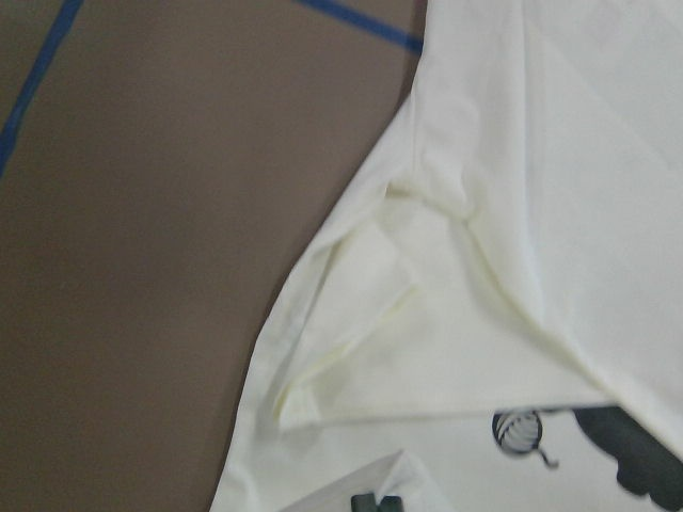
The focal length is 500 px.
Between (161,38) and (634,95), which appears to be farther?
(634,95)

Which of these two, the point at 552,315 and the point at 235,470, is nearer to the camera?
the point at 235,470

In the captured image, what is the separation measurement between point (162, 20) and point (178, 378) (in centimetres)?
20.9

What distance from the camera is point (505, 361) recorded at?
0.295m

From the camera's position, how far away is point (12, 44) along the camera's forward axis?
0.278 metres

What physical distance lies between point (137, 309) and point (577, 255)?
266 mm

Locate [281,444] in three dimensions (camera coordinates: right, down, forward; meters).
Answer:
(-0.033, 0.102, 0.272)

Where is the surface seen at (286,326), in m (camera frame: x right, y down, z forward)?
(-0.031, 0.038, 0.279)

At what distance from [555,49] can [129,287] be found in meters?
0.307

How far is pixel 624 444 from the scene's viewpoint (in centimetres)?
29.9

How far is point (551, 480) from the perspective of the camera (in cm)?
29.2

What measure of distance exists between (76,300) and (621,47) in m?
0.380

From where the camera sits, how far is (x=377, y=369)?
283 mm

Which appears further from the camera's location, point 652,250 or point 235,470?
point 652,250

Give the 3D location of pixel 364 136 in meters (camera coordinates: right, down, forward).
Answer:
(0.014, -0.075, 0.303)

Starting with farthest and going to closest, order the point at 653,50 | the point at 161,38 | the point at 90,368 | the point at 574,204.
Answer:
1. the point at 653,50
2. the point at 574,204
3. the point at 161,38
4. the point at 90,368

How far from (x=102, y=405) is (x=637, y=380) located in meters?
0.313

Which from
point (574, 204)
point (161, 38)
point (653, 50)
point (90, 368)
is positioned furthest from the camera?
point (653, 50)

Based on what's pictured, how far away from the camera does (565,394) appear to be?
0.976 ft

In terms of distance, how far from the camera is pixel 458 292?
29.8cm

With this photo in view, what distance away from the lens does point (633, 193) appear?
1.062 feet

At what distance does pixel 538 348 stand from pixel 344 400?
0.399 feet

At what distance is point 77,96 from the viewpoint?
0.921 ft
